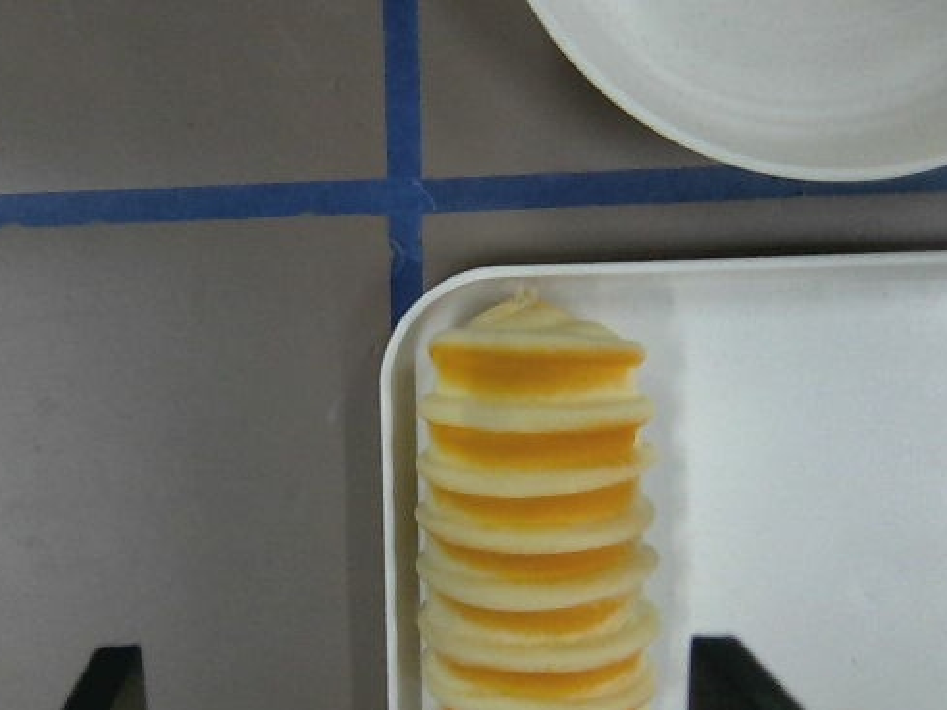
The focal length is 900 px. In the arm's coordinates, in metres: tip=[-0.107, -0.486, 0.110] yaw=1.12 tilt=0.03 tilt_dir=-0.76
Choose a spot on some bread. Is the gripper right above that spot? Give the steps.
Bread: pixel (537, 551)
Spot straight below the gripper: (388, 484)
Gap right in the image ≈ 0.038 m
Gap up in the image ≈ -0.008 m
Image right, in the arm's axes = (cos(yaw), sin(yaw)) = (cos(1.12), sin(1.12)) = (0.436, 0.900)
Image up, in the arm's axes = (-sin(yaw), cos(yaw)) = (-0.900, 0.436)
Move = gap right · image right + gap up · image up = 0.038 · (0.436, 0.900) + (-0.008) · (-0.900, 0.436) = (0.024, 0.031) m
Goal = tip + move = (-0.107, -0.486) + (0.024, 0.031) = (-0.083, -0.455) m
Length of the move = √(0.024² + 0.031²) = 0.039 m
Lined up (within 0.02 m)? 0.039 ≥ 0.02, so no
